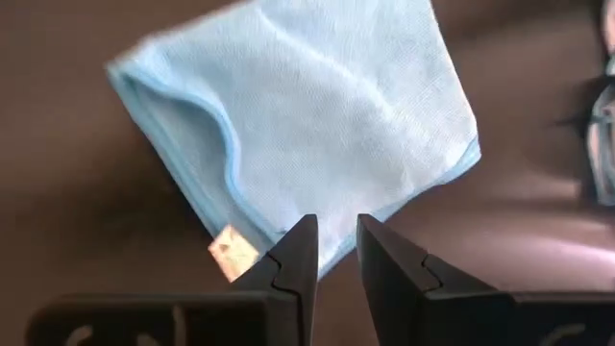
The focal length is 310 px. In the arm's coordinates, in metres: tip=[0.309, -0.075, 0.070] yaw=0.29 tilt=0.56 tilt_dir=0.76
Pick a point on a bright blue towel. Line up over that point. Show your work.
Bright blue towel: pixel (317, 114)
Where the gripper would land: (267, 199)
Offset right in the picture ≈ 0.032 m
Offset up in the picture ≈ 0.047 m
Picture right, in the arm's axes = (cos(yaw), sin(yaw)) = (cos(0.29), sin(0.29)) = (0.958, 0.286)
Picture up, in the arm's axes = (-sin(yaw), cos(yaw)) = (-0.286, 0.958)
Move = offset right × picture right + offset up × picture up = 0.032 × (0.958, 0.286) + 0.047 × (-0.286, 0.958) = (0.017, 0.054) m
Target = tip + move = (0.309, -0.075) + (0.017, 0.054) = (0.326, -0.021) m
Distance to move = √(0.017² + 0.054²) = 0.057 m
Lined up to begin with (within 0.02 m)? 0.057 ≥ 0.02, so no
